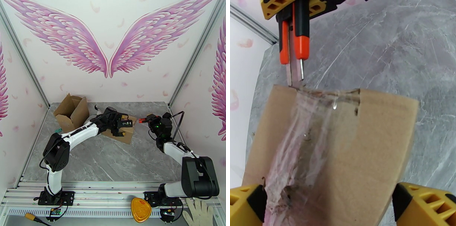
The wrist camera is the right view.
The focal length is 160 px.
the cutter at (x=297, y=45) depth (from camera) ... 118 millimetres
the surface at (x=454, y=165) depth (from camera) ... 177 millimetres
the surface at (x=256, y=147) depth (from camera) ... 132 millimetres
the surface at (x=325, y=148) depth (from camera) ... 96 millimetres
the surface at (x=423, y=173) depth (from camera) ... 198 millimetres
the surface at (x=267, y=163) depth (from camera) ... 119 millimetres
